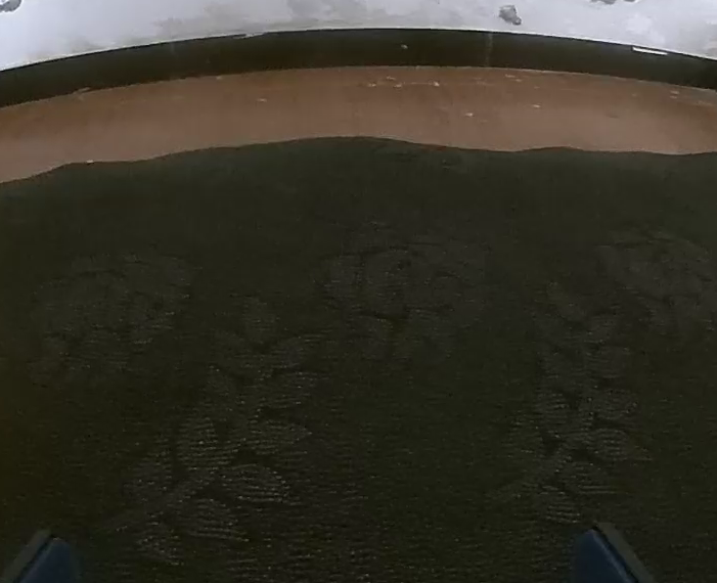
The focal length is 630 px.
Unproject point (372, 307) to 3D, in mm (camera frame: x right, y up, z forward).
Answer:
(7, -8, 327)

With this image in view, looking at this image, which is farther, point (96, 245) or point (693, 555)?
point (96, 245)

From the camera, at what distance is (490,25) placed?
1.52 m

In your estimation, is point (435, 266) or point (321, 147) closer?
point (435, 266)

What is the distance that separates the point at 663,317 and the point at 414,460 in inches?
7.03

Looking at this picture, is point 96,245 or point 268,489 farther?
point 96,245

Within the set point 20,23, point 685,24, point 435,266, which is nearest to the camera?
point 435,266

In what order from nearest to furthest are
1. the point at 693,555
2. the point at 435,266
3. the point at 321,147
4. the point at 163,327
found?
the point at 693,555, the point at 163,327, the point at 435,266, the point at 321,147

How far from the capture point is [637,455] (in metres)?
0.27

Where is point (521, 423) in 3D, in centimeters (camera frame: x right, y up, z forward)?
(7.6, -6.0, 27.9)

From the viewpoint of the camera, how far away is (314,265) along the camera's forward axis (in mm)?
349

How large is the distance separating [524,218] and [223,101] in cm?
117.6

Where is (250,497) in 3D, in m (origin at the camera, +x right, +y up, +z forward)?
(-0.044, -0.084, 0.246)

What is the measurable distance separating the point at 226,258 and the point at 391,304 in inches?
3.85

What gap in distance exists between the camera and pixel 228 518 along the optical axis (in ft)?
0.78

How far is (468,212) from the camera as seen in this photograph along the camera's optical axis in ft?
1.28

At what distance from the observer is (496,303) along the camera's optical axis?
33.4 cm

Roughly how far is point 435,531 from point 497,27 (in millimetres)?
1551

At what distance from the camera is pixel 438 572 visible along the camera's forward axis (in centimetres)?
22.7

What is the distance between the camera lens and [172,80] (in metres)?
1.50

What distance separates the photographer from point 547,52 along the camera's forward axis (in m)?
1.58

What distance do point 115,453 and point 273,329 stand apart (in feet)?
0.33

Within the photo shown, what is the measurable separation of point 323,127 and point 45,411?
1.15 metres
